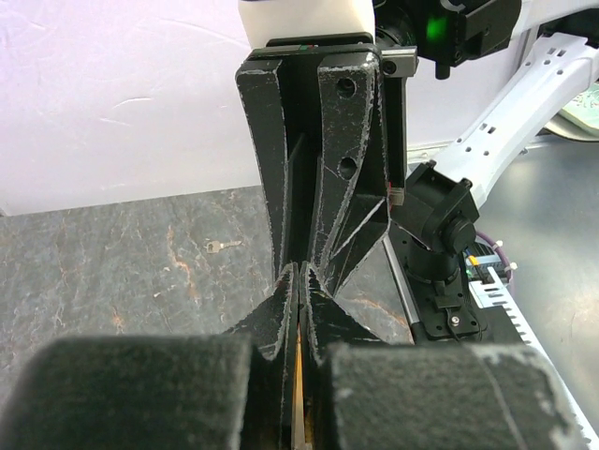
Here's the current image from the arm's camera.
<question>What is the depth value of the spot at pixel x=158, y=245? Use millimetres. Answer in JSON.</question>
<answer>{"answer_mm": 577}</answer>
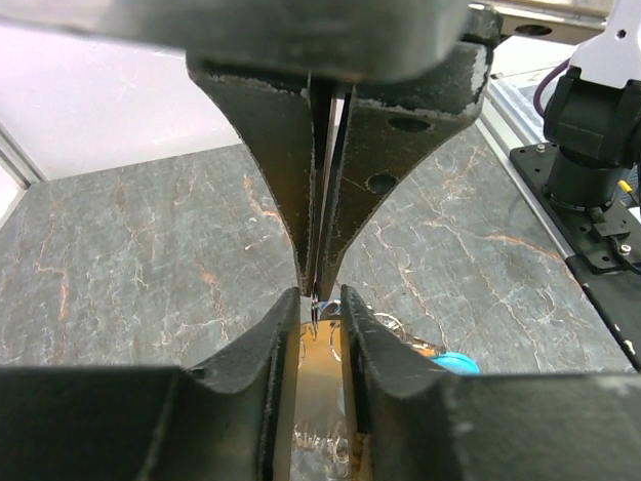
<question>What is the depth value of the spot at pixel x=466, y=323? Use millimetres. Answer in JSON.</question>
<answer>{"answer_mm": 362}</answer>
